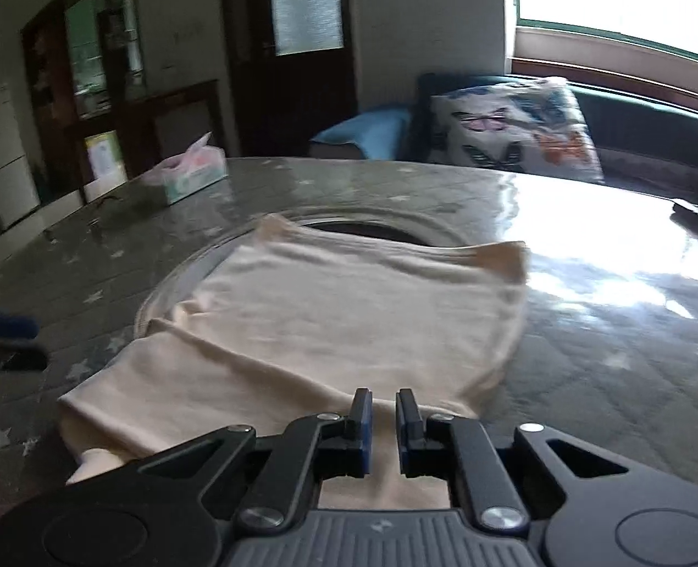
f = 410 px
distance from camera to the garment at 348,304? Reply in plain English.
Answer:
The garment at 348,304 has a depth from the camera of 12.6 in.
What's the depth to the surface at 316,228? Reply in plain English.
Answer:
Looking through the camera, the surface at 316,228 is about 17.6 in away.
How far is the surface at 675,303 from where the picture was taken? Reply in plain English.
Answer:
The distance from the camera to the surface at 675,303 is 10.7 in.
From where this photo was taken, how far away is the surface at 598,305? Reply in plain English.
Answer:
Along the camera's viewing axis, the surface at 598,305 is 11.2 in out.
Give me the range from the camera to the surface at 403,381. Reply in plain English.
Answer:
The surface at 403,381 sits 9.5 in from the camera.
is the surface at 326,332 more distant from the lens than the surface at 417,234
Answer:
Nope
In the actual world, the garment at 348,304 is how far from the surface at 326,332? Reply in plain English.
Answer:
The garment at 348,304 and the surface at 326,332 are 1.5 in apart.
